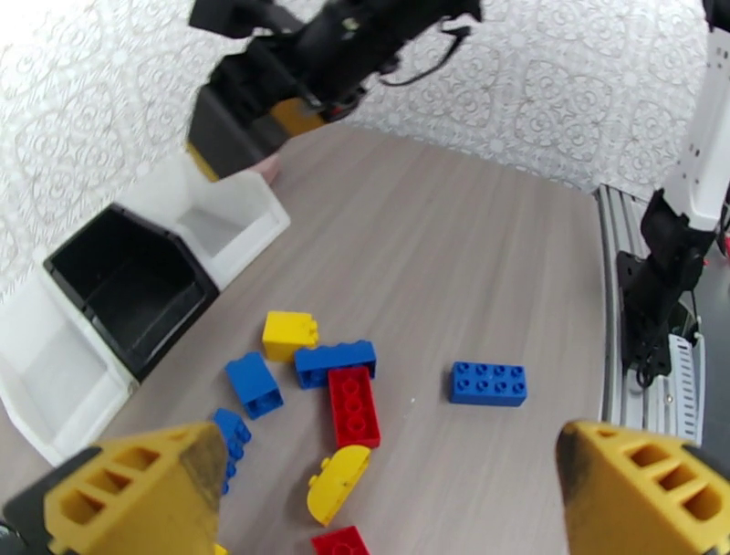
The camera is separated from the point at (427,523) by 222 mm.
The camera depth at the point at (443,411) is 293 mm.
Of the point at (119,272) and the point at (120,368), the camera is farther from the point at (119,272).
The range from the camera to the point at (498,506) is 232 mm.
Seen from the camera, of the point at (103,78) and the point at (651,135) the further one is the point at (651,135).
The point at (498,506) lies at a distance from the point at (120,368) of about 316 mm.
